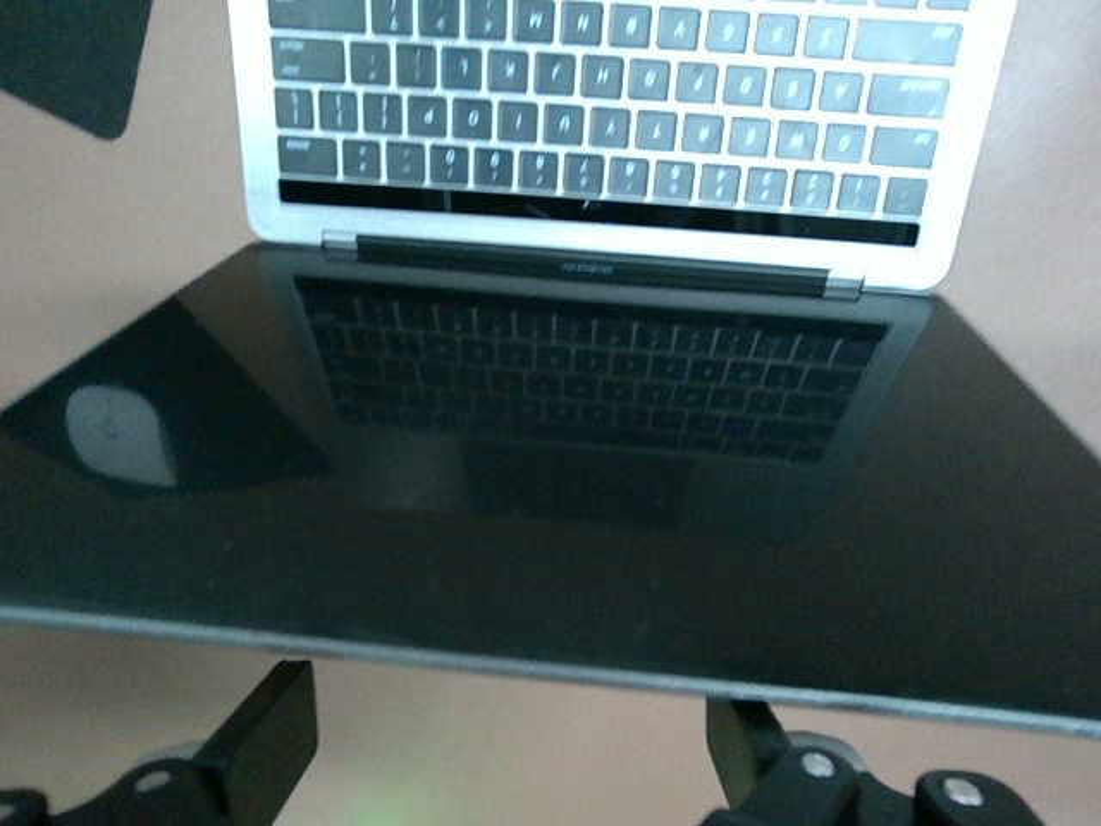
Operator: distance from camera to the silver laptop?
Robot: 26.7 centimetres
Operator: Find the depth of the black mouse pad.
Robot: 28.2 centimetres
